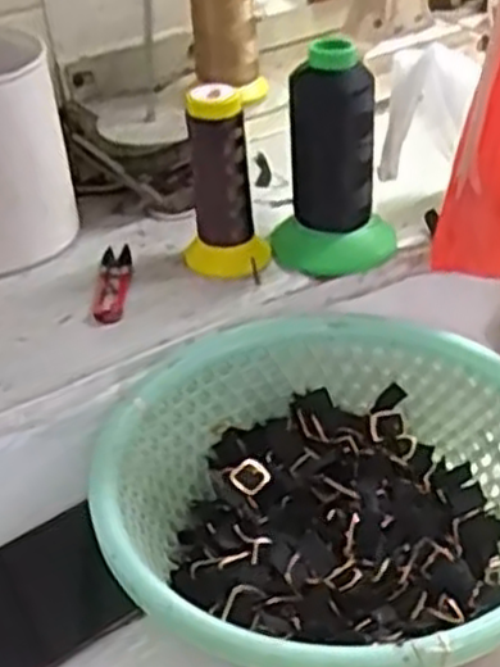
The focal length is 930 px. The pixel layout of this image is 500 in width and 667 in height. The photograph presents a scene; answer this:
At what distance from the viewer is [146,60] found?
2.594 ft

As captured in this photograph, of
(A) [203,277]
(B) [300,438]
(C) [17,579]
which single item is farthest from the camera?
(A) [203,277]

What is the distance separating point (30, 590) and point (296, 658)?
0.19 m

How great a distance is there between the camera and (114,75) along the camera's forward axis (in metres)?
0.81

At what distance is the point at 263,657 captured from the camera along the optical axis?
40.0 cm

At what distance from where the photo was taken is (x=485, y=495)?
567 mm

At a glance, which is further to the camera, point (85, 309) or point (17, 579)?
point (85, 309)

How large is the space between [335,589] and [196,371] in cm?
17.9

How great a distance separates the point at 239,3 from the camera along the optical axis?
0.72 meters

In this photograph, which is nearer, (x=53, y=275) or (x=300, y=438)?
(x=300, y=438)

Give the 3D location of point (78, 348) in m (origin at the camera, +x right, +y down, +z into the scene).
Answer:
(-0.105, 0.012, 0.597)

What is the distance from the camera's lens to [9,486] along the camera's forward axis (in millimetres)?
545

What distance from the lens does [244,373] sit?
0.60 meters

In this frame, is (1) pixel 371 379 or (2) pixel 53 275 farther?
(2) pixel 53 275

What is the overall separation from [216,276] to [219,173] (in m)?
0.07

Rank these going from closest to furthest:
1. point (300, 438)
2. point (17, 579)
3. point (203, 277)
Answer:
point (17, 579)
point (300, 438)
point (203, 277)

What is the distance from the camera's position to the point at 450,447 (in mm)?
593

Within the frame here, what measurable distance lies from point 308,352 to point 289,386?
2.7 cm

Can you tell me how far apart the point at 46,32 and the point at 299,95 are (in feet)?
0.83

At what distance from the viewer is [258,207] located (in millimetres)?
742

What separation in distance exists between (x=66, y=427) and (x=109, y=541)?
0.371 feet

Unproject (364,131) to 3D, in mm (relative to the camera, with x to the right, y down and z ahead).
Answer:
(76, -127, 630)

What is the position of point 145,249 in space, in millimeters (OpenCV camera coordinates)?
(-73, -56, 701)
